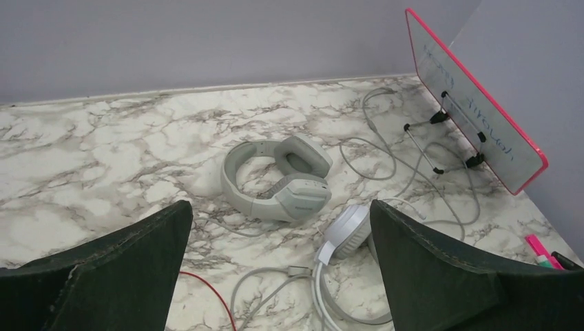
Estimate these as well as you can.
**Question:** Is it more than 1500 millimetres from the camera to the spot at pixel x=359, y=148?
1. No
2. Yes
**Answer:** 1

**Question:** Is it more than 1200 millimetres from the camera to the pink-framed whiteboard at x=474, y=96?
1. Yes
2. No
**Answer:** 2

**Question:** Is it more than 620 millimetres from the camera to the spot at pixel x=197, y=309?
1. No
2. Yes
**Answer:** 1

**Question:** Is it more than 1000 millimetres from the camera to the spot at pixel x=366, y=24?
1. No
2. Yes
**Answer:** 1

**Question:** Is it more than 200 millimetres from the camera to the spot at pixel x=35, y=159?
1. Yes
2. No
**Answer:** 1

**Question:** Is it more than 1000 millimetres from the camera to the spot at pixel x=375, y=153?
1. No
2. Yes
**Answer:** 1

